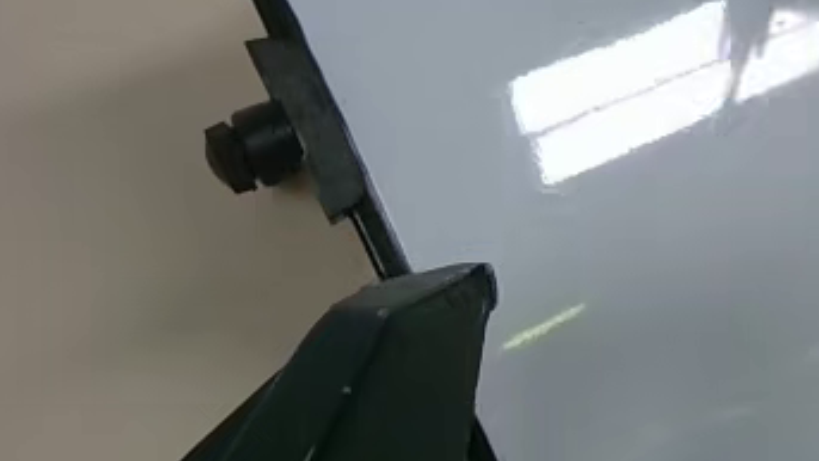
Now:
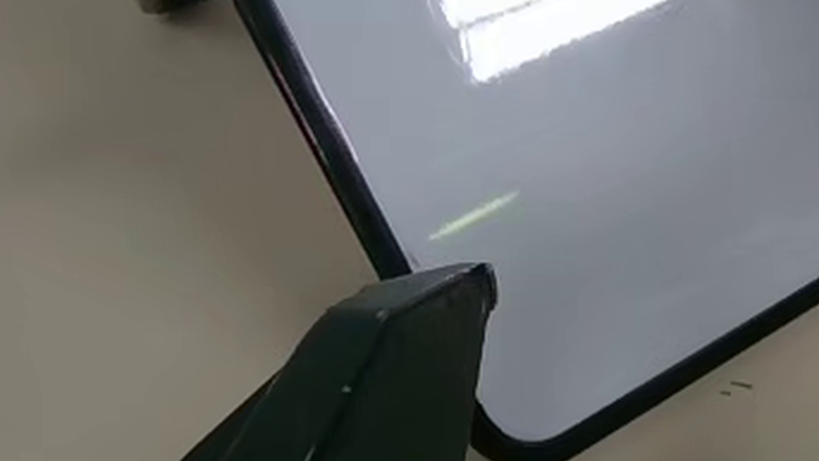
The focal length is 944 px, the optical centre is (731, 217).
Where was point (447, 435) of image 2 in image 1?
on the gripper
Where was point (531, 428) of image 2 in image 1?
out of view
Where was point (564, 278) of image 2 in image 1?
out of view
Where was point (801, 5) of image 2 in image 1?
out of view
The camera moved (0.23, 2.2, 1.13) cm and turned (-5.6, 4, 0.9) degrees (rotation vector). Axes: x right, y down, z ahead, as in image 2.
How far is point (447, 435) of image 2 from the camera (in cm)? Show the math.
Match in image 1: it moves with the camera, so can't triangulate
Estimated depth ≈ 8.9 cm
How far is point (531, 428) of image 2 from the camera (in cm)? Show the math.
Match in image 1: out of view, so can't triangulate
Estimated depth ≈ 15.8 cm
